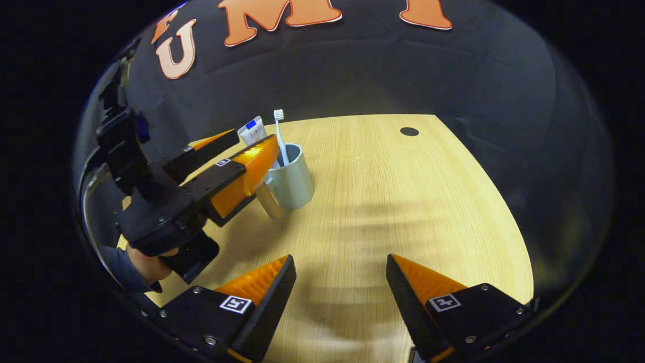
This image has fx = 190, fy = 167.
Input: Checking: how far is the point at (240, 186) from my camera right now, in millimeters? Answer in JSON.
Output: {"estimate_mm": 144}
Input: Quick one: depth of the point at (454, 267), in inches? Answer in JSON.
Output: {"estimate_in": 6.6}
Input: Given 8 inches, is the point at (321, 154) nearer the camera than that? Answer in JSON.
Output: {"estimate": false}
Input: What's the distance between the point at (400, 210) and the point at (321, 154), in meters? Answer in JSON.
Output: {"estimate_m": 0.231}
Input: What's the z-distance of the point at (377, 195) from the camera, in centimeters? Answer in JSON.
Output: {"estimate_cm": 29.3}
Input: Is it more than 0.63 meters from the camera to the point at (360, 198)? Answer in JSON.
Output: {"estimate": false}
